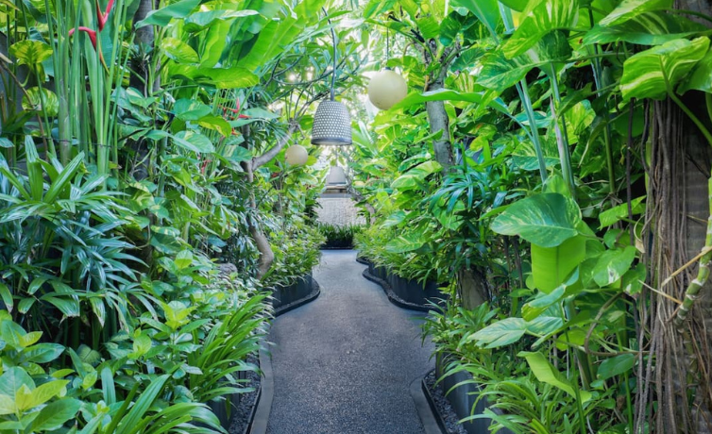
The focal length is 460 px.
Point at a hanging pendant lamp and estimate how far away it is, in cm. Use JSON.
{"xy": [331, 115], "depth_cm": 444.2}
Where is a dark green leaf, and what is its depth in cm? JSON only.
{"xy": [540, 220], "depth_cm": 170.2}
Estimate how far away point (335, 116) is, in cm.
444.5
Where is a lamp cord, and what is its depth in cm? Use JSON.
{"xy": [334, 54], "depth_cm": 411.7}
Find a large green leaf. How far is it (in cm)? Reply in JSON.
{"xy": [645, 29], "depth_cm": 155.8}
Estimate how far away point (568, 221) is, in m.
1.70
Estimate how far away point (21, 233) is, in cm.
212.3
